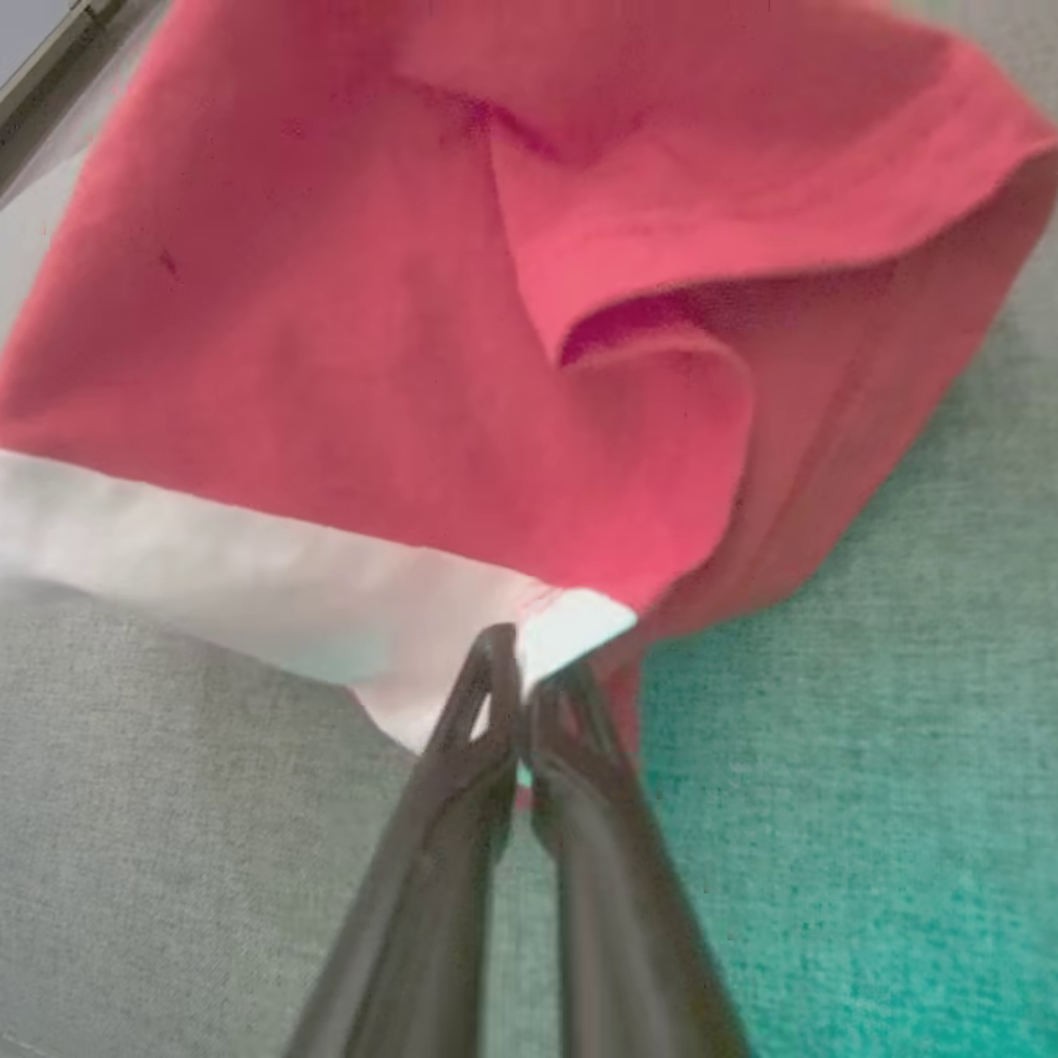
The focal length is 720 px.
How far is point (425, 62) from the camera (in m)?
0.095
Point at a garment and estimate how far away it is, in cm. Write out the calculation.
Position in the image: (340, 340)
Edges: (77, 176), (895, 460)
Apparent size = sqrt((895 - 77)^2 + (460 - 176)^2) = 866 px
Actual size: about 12.1 cm
Depth = focal length * actual size / apparent size = 720 * 12.1 / 866 = 10.1 cm
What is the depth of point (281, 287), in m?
0.105
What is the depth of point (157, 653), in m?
0.176
